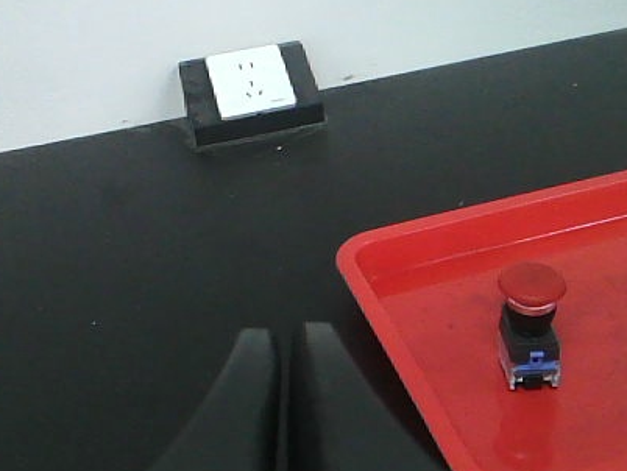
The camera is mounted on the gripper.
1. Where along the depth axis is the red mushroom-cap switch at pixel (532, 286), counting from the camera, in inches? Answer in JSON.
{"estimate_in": 17.9}
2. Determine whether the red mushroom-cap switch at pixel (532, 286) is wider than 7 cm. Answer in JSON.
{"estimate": false}
